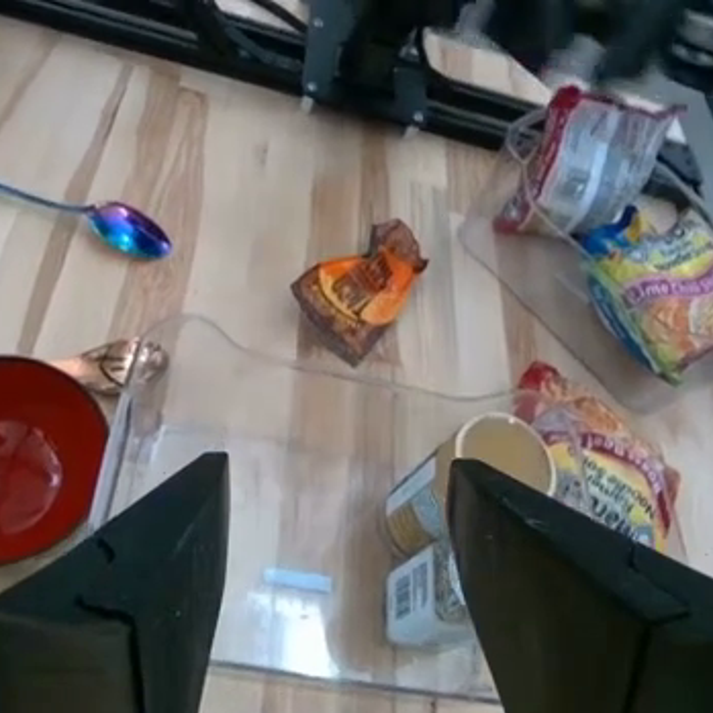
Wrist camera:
Query: Do we move right or left to line up with the ramen packet near (628, 489)? Tell me briefly.
Result: Right, no doubt.
Query: Relative to my fingertips, how far to the side is the spoon near (123, 225)? Tell me briefly.
Result: Looks like 12.7 centimeters to the left.
Query: Am I supposed to move up or down in my camera frame to point at the ramen packet near (628, 489)? Tell me briefly.
Result: The gripper should go down.
Query: After going 10 centimeters forward, am I still short of the ramen packet near (628, 489)?
Result: yes
Query: From where this photo was taken, how far away is the spoon near (123, 225)? Tell me briefly.
Result: About 48.8 centimeters.
